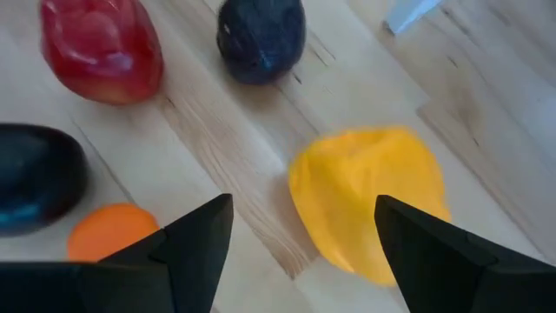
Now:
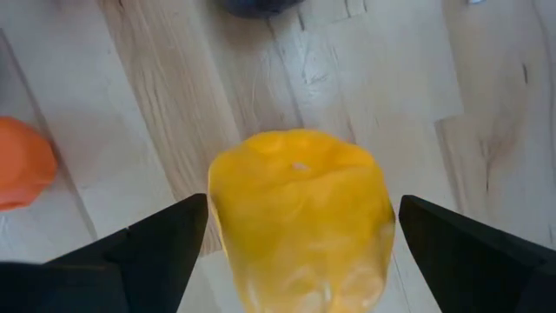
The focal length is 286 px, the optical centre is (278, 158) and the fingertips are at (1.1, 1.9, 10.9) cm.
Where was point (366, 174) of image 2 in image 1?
[400, 137]
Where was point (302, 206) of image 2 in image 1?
[372, 166]
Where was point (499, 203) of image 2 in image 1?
[491, 151]
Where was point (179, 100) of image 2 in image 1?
[235, 158]
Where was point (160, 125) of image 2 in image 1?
[227, 182]
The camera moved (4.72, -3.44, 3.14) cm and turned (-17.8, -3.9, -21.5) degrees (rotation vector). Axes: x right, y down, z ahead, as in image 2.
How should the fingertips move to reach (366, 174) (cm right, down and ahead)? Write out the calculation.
Same point in image 1: (400, 137)
Lens distortion: small
With the camera's turn undone = (400, 137) rotated by (17.8, 3.9, 21.5) degrees = (446, 98)
Parallax in x = 446 - 366 = 80 px
Pixels from centre = 446 - 278 = 168 px
Depth = (focal length * move right - pixels from centre * move ahead) / parallax = (286 * 4.72 - 168 * 3.14) / 80 = (1349.92 - 527.52) / 80 = 822.4 / 80 = 10.3 cm
Right of the camera = (x - centre x) * depth / focal length = (366 - 278) * 10.3 / 286 = 3.2 cm
Down from the camera = (y - centre y) * depth / focal length = (174 - 158) * 10.3 / 286 = 0.6 cm
From the fingertips = (right, down, depth) - fingertips = (3.2, 0.6, 10.3) - (1.1, 1.9, 10.9) = (2.1, -1.3, -0.6) cm
Between the fingers? maybe
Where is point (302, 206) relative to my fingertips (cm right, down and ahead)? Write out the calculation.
Same point in image 1: (372, 166)
Lens distortion: small
With the camera's turn undone = (372, 166) rotated by (17.8, 3.9, 21.5) degrees = (403, 116)
Parallax in x = 403 - 302 = 101 px
Pixels from centre = 403 - 278 = 125 px
Depth = (focal length * move right - pixels from centre * move ahead) / parallax = (286 * 4.72 - 125 * 3.14) / 101 = (1349.92 - 392.5) / 101 = 957.42 / 101 = 9.5 cm
Right of the camera = (x - centre x) * depth / focal length = (302 - 278) * 9.5 / 286 = 0.8 cm
Down from the camera = (y - centre y) * depth / focal length = (206 - 158) * 9.5 / 286 = 1.6 cm
From the fingertips = (right, down, depth) - fingertips = (0.8, 1.6, 9.5) - (1.1, 1.9, 10.9) = (-0.3, -0.3, -1.4) cm
Between the fingers? yes
